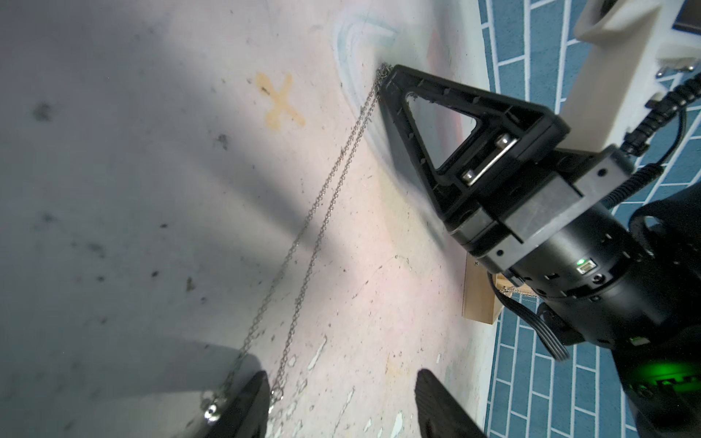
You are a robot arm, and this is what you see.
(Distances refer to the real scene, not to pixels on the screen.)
### I'd like to know the distance between the point at column 196, row 140 and the point at column 162, row 29.
roughly 2.6 centimeters

### I'm wondering how far the point at column 60, row 276 is from the point at column 117, row 321.
roughly 1.5 centimeters

### Pick the nearer of the point at column 226, row 227 and the point at column 607, row 270.
the point at column 226, row 227

### Find out if the point at column 196, row 140 is farther than 3 centimeters from the camera
Yes or no?
yes

### Give me the range from the camera to the point at column 60, row 276.
roughly 5.3 centimeters

### Is distance camera to the point at column 627, row 31 smaller than 30 centimeters? Yes or no?
yes

